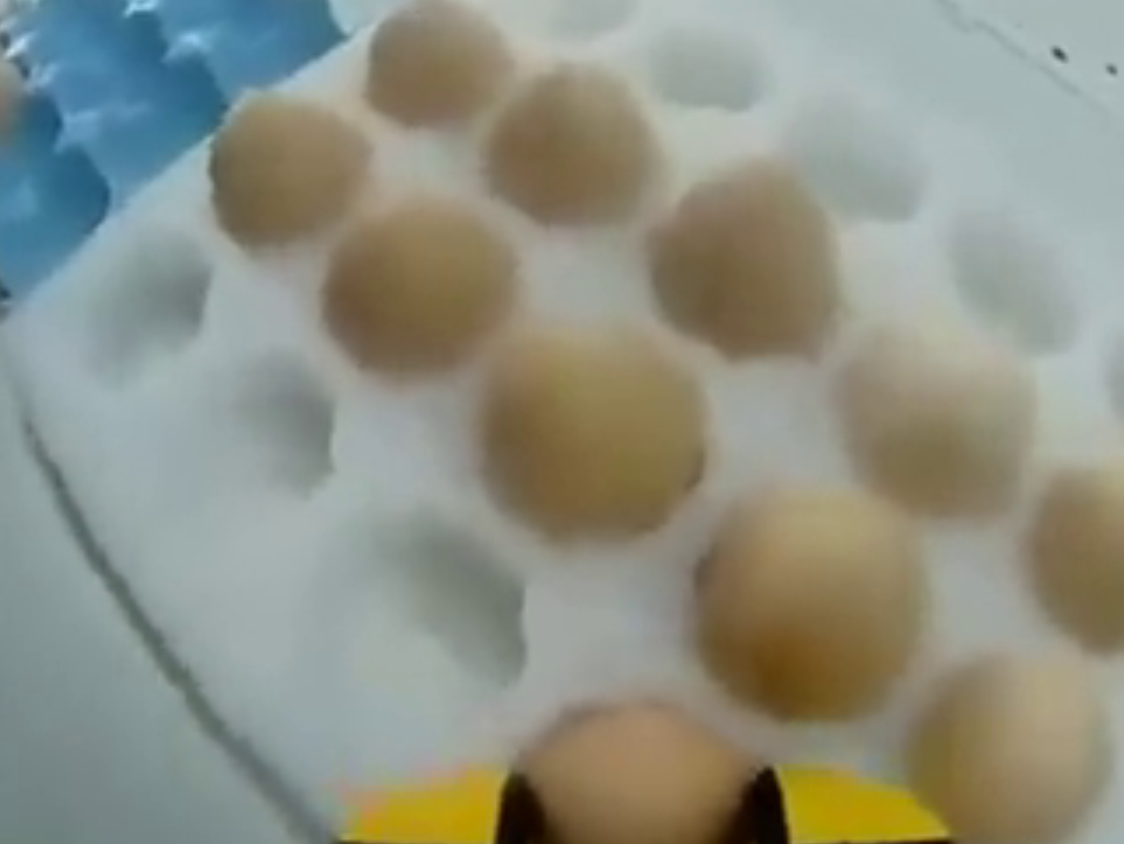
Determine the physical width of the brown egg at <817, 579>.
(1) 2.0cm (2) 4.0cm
2
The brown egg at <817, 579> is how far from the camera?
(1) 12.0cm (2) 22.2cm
1
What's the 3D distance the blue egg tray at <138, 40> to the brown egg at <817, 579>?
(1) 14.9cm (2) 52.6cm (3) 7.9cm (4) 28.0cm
4
